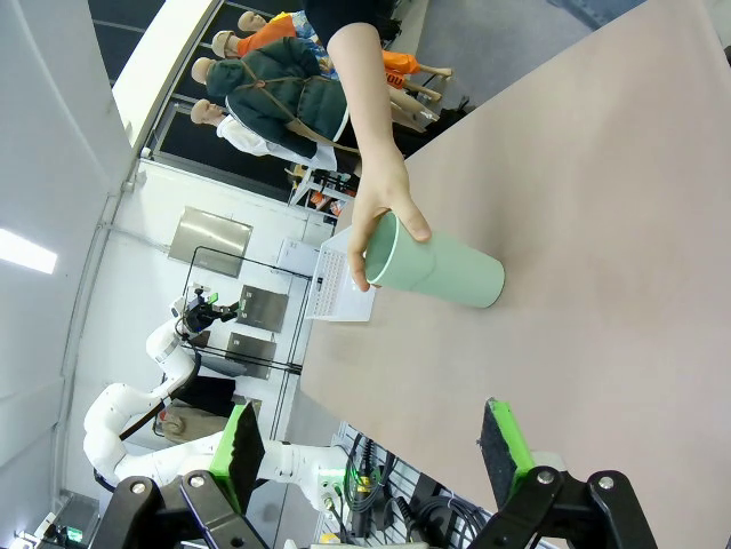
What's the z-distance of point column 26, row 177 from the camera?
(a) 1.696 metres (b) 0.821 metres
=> a
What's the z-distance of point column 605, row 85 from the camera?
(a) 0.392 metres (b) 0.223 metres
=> a
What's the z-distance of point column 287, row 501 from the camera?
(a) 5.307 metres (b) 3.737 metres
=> b
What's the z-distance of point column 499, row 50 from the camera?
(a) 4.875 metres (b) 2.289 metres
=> b
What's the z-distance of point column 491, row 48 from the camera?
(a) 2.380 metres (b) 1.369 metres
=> a
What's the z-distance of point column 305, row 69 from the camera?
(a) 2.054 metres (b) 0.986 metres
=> a
